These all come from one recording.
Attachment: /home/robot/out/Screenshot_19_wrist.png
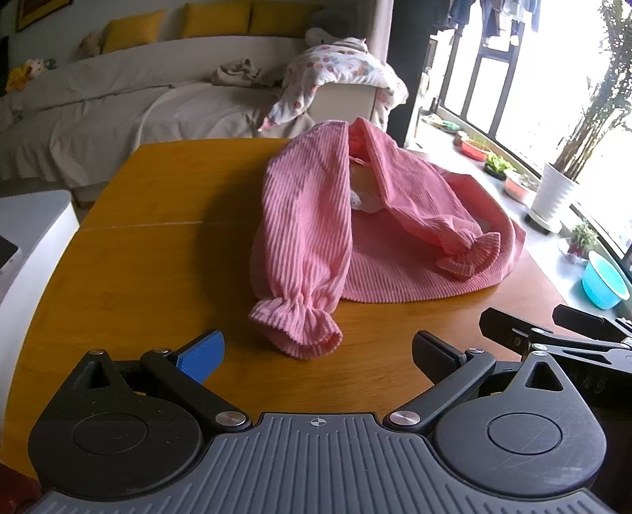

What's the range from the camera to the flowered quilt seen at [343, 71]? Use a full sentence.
Seen from the camera, the flowered quilt seen at [343, 71] lies at a depth of 30.9 in.
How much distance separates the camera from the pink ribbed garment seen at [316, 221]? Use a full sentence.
The pink ribbed garment seen at [316, 221] is at a depth of 10.1 in.
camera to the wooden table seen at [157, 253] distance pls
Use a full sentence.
The wooden table seen at [157, 253] appears at a camera distance of 10.2 in.
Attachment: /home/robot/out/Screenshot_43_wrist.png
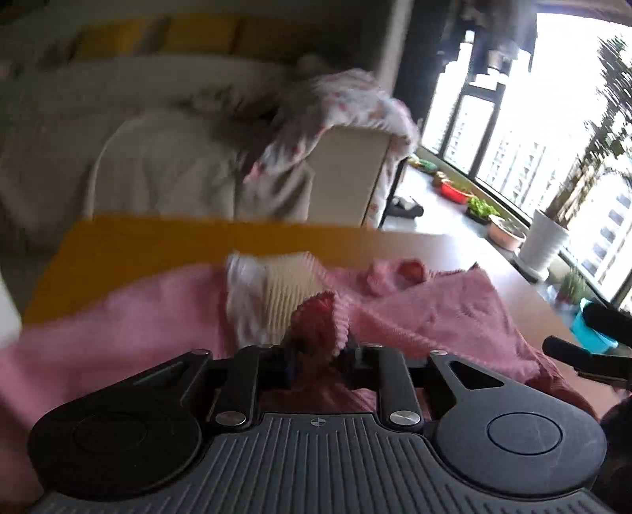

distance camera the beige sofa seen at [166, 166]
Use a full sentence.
From the lens, the beige sofa seen at [166, 166] is about 28.0 in away.
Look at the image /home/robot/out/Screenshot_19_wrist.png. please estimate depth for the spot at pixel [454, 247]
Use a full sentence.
The range from the camera to the spot at pixel [454, 247] is 10.2 in.
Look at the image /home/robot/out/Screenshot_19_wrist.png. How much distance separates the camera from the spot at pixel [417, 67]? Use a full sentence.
In camera coordinates, the spot at pixel [417, 67] has a depth of 47.8 in.
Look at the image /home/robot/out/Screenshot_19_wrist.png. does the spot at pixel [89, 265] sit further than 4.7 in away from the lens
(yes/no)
yes
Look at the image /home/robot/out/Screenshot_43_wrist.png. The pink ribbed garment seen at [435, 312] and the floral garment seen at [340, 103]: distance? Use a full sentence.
The distance of the pink ribbed garment seen at [435, 312] from the floral garment seen at [340, 103] is about 24.7 in.
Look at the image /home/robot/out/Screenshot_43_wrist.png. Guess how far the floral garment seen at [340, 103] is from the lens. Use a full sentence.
Along the camera's viewing axis, the floral garment seen at [340, 103] is 26.3 in out.
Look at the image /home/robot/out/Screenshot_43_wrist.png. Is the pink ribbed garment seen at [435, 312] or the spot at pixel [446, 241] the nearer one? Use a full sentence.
In the depth comparison of the pink ribbed garment seen at [435, 312] and the spot at pixel [446, 241], the closer one is the pink ribbed garment seen at [435, 312].
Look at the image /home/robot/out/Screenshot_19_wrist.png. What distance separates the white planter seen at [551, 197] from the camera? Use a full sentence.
The camera sees the white planter seen at [551, 197] at a depth of 53.1 in.
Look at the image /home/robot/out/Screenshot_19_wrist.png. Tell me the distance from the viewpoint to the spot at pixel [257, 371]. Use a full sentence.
Measured from the camera, the spot at pixel [257, 371] is 7.4 in away.
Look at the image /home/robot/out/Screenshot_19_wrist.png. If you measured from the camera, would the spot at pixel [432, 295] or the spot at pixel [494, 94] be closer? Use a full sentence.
Looking at the spot at pixel [432, 295] and the spot at pixel [494, 94], the camera sits closer to the spot at pixel [432, 295].
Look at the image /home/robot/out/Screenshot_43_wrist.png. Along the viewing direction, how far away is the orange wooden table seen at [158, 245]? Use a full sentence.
The z-distance from the camera to the orange wooden table seen at [158, 245] is 9.8 in.
